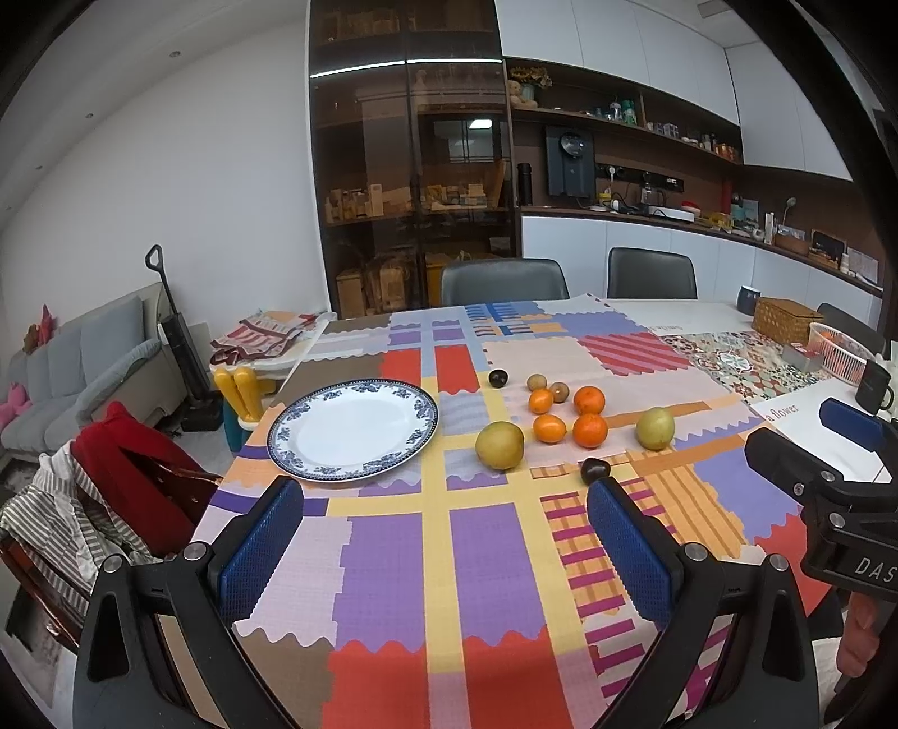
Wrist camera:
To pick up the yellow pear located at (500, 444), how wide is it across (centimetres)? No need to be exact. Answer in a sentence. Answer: The yellow pear located at (500, 444) has a width of 5 cm.
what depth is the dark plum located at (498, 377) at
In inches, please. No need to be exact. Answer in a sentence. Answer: From where the picture was taken, the dark plum located at (498, 377) is about 19 in away.
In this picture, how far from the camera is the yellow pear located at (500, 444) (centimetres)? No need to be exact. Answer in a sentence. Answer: In camera coordinates, the yellow pear located at (500, 444) has a depth of 33 cm.
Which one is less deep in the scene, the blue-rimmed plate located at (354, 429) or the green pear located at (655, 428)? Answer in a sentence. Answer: Of the blue-rimmed plate located at (354, 429) and the green pear located at (655, 428), the camera is closer to the green pear.
